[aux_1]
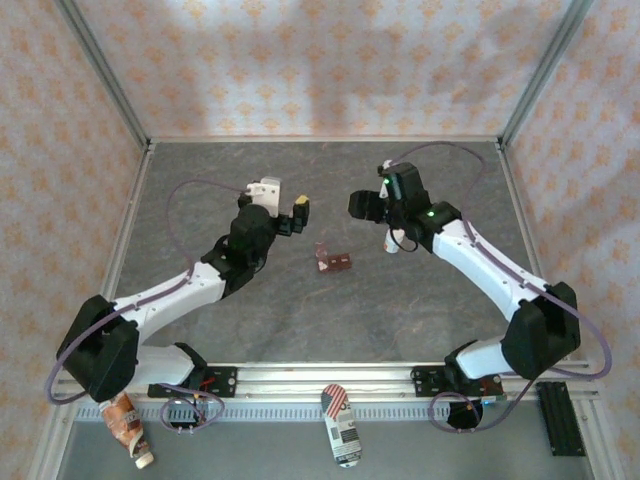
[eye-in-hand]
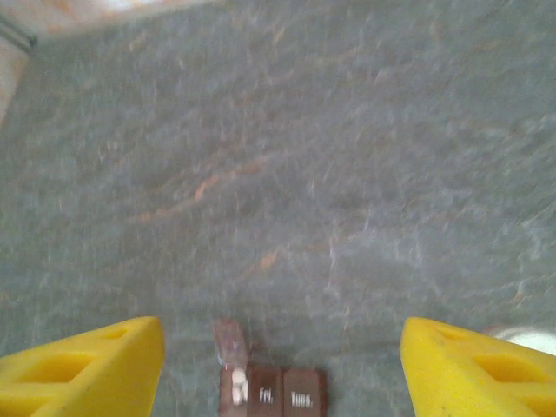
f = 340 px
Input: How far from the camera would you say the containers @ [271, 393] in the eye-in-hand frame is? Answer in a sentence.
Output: It's 25.5 cm away.
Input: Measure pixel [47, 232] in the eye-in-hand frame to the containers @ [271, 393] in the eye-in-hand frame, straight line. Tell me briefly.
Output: Straight line: 37.3 cm.
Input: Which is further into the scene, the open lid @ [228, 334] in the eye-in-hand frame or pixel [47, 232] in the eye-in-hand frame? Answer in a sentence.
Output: Pixel [47, 232] in the eye-in-hand frame is more distant.
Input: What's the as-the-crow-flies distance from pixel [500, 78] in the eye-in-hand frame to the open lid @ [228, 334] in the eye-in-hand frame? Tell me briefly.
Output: Roughly 30.8 cm.
